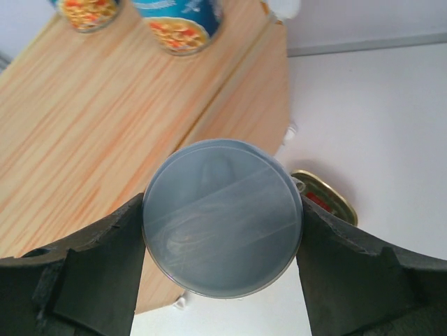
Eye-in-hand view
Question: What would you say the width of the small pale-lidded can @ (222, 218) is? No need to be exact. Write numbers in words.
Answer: seven centimetres

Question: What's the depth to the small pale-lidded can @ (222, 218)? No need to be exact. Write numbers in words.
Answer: twelve centimetres

